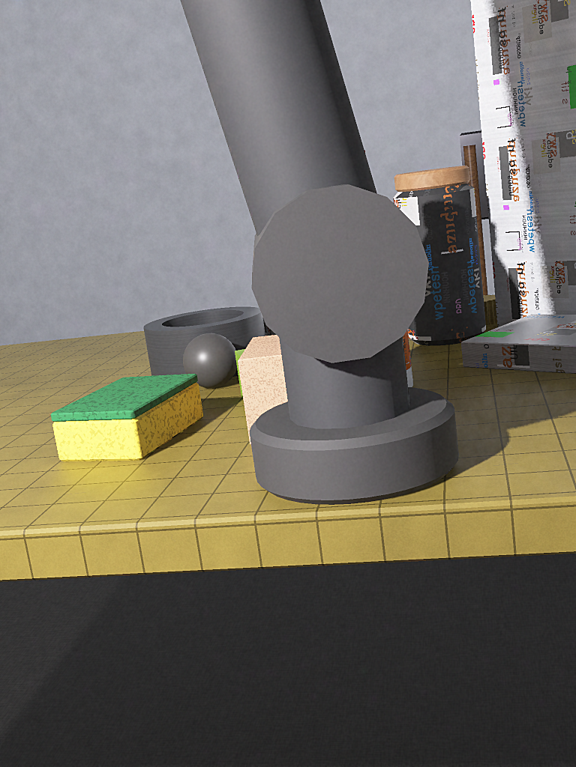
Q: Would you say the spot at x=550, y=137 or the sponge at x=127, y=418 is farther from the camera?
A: spot at x=550, y=137
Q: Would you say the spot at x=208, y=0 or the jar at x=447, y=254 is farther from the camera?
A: jar at x=447, y=254
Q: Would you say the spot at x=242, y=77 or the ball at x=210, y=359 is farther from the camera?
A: ball at x=210, y=359
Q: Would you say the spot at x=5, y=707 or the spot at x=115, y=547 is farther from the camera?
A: spot at x=5, y=707
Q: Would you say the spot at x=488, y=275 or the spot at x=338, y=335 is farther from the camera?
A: spot at x=488, y=275
